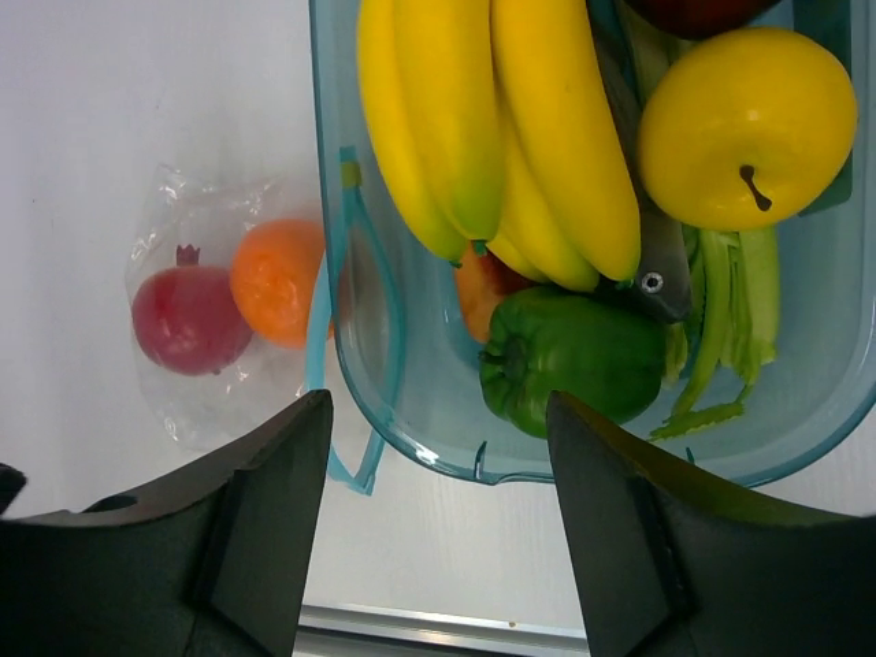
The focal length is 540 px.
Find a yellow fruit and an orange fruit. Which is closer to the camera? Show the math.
Yellow fruit: pixel (746, 130), depth ≈ 19.9 cm
Orange fruit: pixel (275, 266), depth ≈ 32.5 cm
Comparison: 19.9 < 32.5
Answer: yellow fruit
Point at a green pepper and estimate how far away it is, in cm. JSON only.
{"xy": [597, 352], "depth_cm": 24.9}
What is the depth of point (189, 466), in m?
0.093
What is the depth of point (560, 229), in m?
0.237
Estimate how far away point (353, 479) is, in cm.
36.3
